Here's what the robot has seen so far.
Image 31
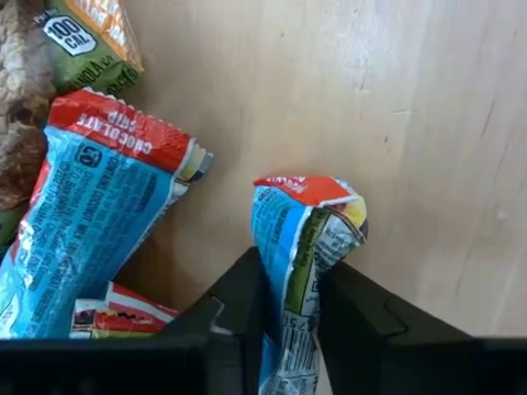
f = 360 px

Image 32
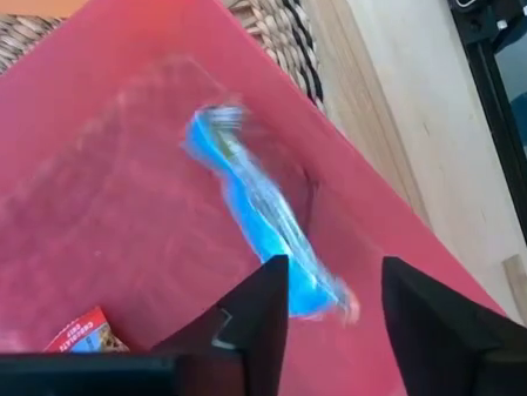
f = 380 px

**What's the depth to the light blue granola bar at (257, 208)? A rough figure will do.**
Maybe 18 cm.

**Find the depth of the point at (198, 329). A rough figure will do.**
Depth: 7 cm.

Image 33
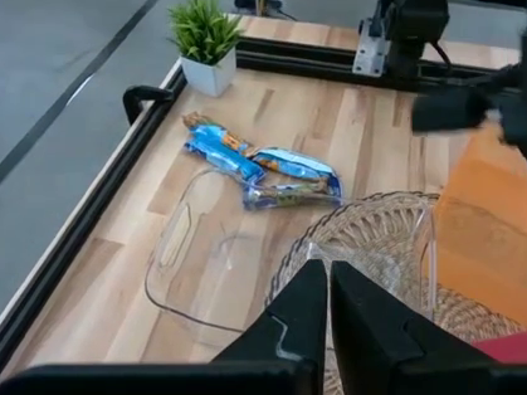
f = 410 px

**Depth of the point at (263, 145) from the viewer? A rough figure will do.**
62 cm from the camera.

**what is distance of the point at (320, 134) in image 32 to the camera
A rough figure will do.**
16 cm from the camera.

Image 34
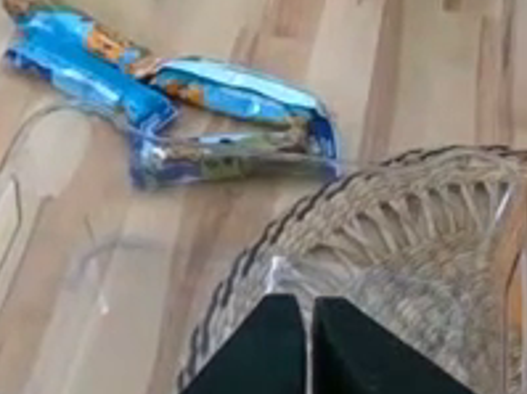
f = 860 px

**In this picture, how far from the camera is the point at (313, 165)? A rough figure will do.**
It's about 54 cm away.

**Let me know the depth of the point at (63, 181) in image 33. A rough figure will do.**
It's 173 cm away.

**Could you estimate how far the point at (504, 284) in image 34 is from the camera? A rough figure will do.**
50 cm, roughly.

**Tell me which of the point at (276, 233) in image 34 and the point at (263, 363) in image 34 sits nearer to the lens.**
It looks like the point at (263, 363) in image 34 is nearer.

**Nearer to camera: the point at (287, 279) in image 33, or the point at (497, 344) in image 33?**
The point at (497, 344) in image 33 is in front.

